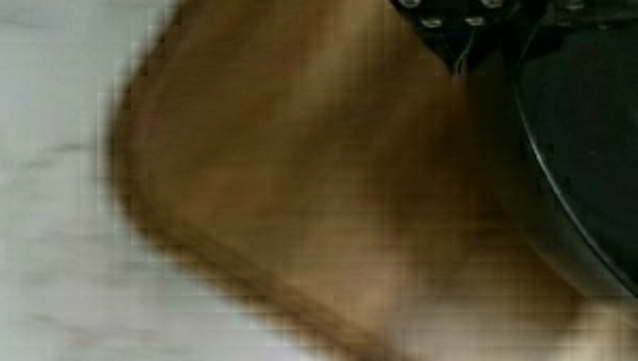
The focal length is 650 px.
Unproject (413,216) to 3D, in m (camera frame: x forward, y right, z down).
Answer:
(0.272, 0.040, 0.015)

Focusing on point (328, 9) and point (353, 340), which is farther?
point (328, 9)

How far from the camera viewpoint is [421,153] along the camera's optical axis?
0.906 feet

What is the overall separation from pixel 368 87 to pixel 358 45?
2.0 centimetres

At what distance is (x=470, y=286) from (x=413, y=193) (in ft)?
0.148

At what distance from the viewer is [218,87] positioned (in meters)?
0.288

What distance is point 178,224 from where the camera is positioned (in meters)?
0.281

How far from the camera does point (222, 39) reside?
291 millimetres

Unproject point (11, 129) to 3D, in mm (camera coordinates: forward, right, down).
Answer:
(311, -142, -23)

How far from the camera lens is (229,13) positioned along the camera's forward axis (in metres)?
0.293

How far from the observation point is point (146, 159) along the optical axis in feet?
0.939

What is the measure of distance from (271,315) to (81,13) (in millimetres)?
171

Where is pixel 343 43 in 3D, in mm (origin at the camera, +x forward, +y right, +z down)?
(286, 11, -60)

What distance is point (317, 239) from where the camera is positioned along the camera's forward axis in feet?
0.900

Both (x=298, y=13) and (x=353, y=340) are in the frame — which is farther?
(x=298, y=13)

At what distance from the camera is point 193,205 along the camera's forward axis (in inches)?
11.07

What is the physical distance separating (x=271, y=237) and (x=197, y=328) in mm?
54

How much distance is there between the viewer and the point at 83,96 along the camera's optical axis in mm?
311

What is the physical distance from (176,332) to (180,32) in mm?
132

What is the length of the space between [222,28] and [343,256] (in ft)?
0.374
